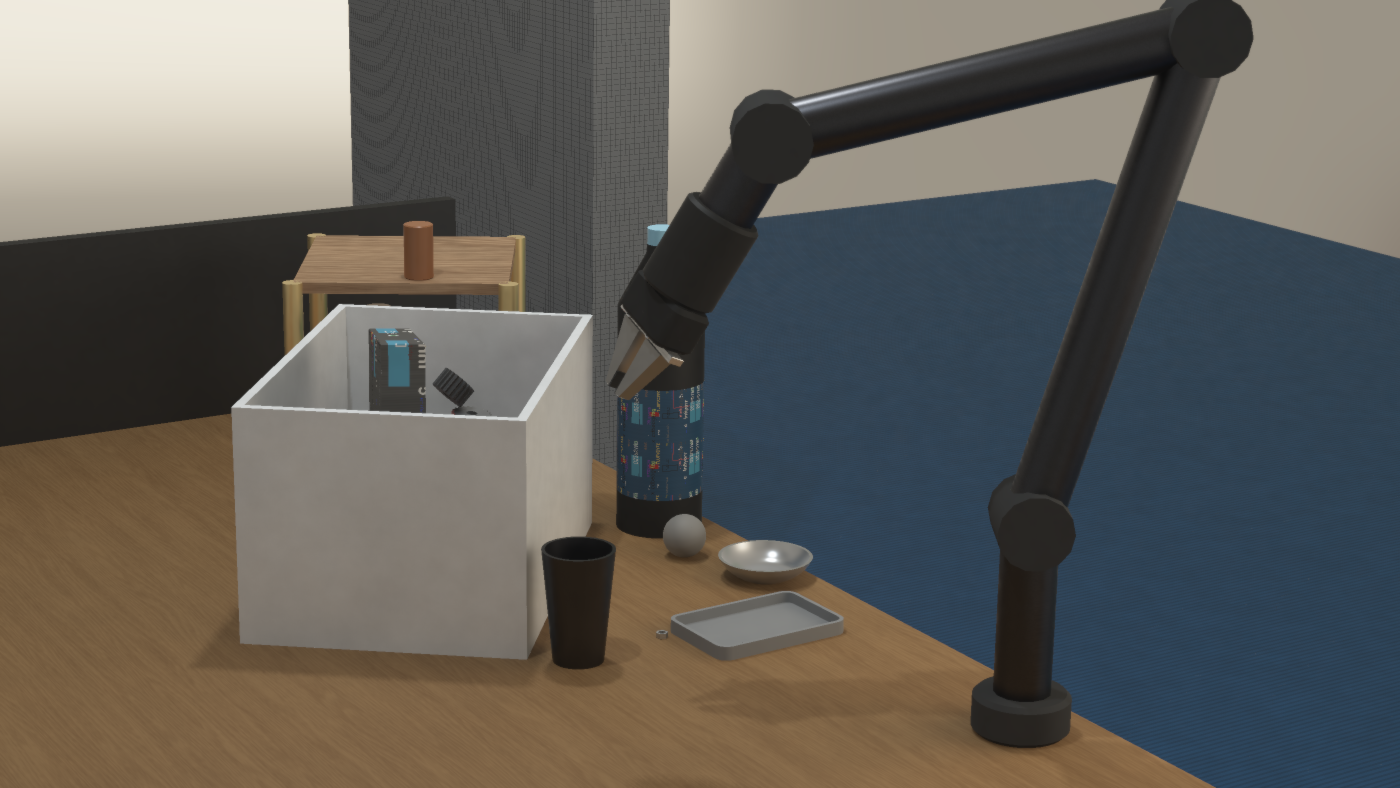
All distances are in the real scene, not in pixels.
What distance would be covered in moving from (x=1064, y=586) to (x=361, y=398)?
8.001ft

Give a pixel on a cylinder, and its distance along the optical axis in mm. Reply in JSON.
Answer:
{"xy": [418, 250], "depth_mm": 2607}

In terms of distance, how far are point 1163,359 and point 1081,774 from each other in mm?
4449

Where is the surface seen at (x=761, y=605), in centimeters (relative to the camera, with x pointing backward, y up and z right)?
(-236.5, -19.7, 5.7)

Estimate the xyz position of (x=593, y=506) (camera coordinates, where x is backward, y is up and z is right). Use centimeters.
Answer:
(-265.3, -11.8, -11.2)

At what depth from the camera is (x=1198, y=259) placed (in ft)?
24.533

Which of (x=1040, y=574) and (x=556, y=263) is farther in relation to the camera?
(x=556, y=263)

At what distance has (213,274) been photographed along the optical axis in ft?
9.538

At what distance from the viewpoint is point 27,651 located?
2239 millimetres

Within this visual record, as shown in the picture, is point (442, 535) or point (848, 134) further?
point (442, 535)

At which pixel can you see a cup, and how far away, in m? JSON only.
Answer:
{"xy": [578, 598], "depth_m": 2.193}

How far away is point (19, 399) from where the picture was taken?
9.253 feet

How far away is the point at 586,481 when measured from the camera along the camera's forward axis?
2550 mm

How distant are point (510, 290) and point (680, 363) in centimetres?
65.2

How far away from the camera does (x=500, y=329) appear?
2548 mm

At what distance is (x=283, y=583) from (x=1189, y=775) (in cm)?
80.3

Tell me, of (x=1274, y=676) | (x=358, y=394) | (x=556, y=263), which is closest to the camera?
(x=358, y=394)

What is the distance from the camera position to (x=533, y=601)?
226.0 centimetres

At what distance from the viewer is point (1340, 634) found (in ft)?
14.917
